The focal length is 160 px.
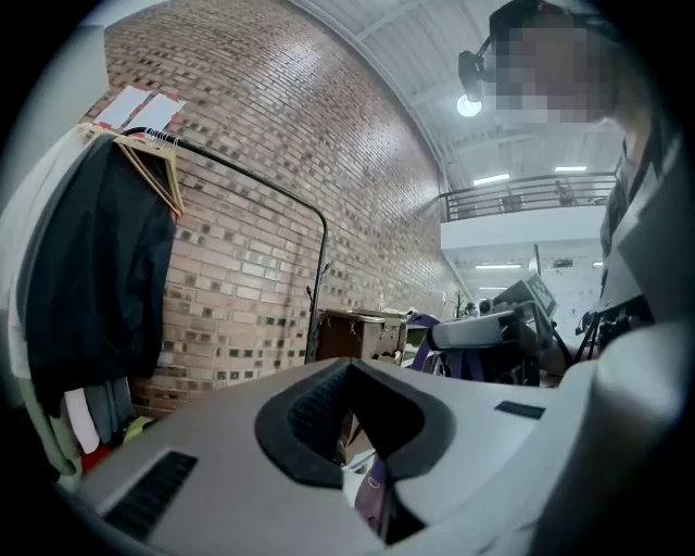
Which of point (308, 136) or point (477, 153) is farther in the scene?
point (477, 153)

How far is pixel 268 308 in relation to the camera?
2.670 ft

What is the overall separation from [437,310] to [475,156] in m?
4.702

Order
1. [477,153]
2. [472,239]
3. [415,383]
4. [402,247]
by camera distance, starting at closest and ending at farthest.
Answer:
[415,383]
[402,247]
[472,239]
[477,153]

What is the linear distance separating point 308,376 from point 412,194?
8.925ft

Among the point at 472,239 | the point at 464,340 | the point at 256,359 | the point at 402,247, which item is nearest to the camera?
the point at 464,340

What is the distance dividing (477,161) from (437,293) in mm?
4397

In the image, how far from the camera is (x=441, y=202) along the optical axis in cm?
366.2

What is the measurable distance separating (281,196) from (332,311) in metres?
0.731

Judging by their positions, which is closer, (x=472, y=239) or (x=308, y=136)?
(x=308, y=136)

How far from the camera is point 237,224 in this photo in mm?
693

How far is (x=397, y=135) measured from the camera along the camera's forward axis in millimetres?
2067

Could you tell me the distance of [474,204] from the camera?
10.614 ft

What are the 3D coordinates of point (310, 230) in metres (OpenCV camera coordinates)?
(-0.245, -0.298, 1.002)

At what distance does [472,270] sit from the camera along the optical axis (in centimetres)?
444.6

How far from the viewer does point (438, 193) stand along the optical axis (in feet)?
11.688

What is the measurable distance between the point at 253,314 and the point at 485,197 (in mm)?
4962

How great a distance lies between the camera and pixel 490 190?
2.996m

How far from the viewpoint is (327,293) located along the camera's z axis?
110.3cm

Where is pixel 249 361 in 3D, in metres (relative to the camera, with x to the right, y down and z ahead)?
(-0.515, 0.432, 0.720)

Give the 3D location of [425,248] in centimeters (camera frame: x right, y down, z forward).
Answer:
(127.7, -49.6, 257.6)

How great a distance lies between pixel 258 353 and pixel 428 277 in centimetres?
269.3

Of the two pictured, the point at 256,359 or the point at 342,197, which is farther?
the point at 342,197
